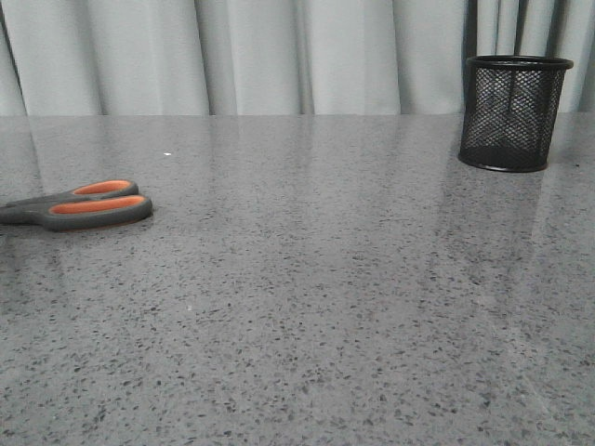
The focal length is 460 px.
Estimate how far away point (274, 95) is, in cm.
66.6
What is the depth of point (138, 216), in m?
0.326
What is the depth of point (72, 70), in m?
0.645
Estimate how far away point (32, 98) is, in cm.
66.1
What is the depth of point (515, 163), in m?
0.423
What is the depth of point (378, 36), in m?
0.626
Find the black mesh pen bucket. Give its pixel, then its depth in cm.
(511, 129), 41.1 cm
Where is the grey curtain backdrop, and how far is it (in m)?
(159, 57), 0.639 m
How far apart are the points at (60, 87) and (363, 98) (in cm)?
43.5
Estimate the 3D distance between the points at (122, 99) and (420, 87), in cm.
46.0
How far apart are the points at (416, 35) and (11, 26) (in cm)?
57.5
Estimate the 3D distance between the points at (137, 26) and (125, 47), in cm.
3.6
